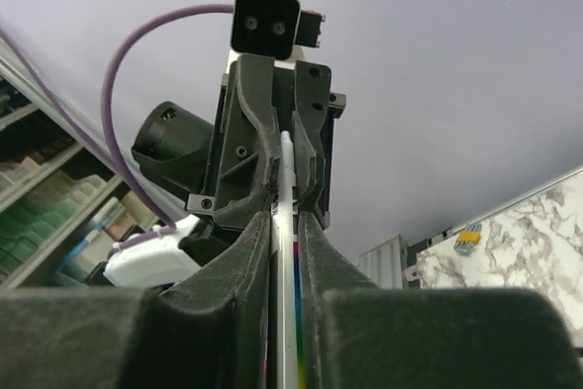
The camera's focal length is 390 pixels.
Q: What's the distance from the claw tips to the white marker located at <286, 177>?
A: ~0.017 m
